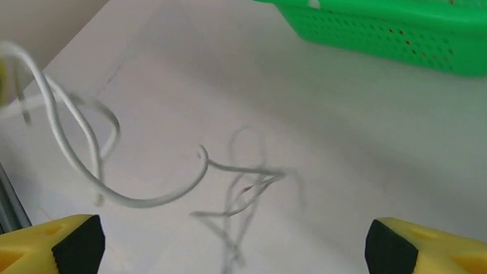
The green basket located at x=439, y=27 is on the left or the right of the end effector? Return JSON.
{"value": "right"}

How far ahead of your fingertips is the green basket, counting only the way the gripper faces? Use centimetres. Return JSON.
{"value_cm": 11.8}

